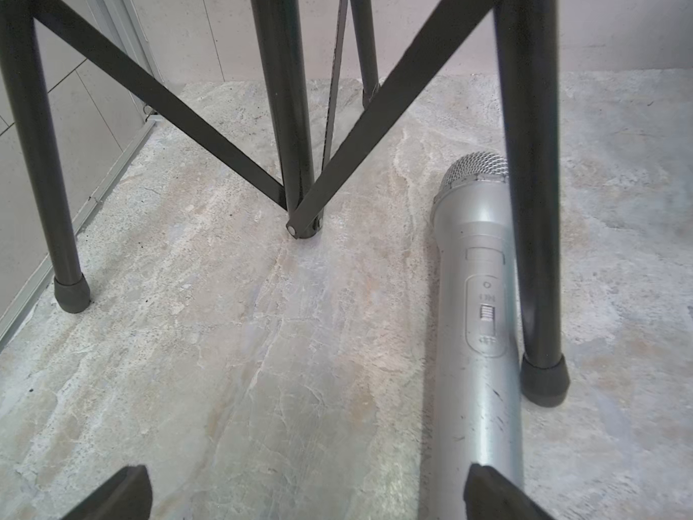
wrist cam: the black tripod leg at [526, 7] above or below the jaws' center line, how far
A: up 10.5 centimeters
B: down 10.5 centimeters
A
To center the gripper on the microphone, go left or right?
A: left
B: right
B
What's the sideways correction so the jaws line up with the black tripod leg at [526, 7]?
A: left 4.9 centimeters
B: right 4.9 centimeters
B
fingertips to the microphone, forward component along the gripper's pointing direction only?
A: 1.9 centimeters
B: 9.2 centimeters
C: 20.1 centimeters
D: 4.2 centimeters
D
